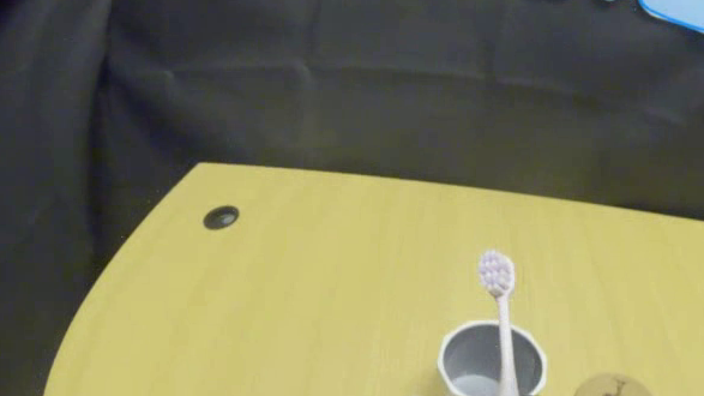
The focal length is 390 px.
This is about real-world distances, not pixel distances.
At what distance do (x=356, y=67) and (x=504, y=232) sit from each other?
1.341 feet

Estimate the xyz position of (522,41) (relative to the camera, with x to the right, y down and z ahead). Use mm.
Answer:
(248, -298, 533)

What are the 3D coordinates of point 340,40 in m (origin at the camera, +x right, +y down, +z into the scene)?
(-0.044, -0.313, 0.636)

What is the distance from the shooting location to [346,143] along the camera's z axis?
2.390 ft

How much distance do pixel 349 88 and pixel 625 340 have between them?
620 mm

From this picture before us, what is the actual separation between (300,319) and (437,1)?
22.13 inches

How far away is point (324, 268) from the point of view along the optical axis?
1.528ft

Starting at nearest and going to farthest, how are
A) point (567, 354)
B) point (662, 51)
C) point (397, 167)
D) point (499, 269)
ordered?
point (499, 269) → point (567, 354) → point (662, 51) → point (397, 167)

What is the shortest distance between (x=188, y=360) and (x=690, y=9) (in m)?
0.889

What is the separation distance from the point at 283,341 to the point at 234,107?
56.7 cm

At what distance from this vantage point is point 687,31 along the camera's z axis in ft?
1.306

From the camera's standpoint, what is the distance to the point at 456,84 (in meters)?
0.610

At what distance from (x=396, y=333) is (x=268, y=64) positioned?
23.33 inches

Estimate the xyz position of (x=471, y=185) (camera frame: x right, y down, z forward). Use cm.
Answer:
(22.3, -2.8, 69.4)

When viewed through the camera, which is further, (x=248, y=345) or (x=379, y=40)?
(x=379, y=40)

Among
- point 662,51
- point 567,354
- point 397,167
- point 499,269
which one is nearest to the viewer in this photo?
point 499,269

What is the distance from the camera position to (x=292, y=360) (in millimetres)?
353

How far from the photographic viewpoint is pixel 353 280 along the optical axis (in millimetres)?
446

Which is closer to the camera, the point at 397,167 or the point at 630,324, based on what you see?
the point at 630,324

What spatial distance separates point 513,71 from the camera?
56.3cm

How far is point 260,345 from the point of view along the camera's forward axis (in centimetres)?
37.1

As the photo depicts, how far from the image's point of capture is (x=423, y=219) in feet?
1.795
